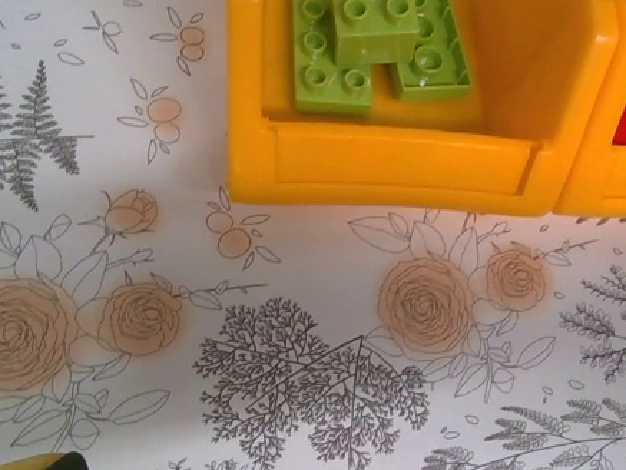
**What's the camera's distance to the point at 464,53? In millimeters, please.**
about 239 millimeters

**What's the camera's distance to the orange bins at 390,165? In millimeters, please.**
about 190 millimeters

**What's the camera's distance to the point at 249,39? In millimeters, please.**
about 166 millimeters

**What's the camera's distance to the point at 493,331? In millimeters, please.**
about 217 millimeters

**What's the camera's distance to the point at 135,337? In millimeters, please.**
about 198 millimeters

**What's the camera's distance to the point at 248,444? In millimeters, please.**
about 191 millimeters

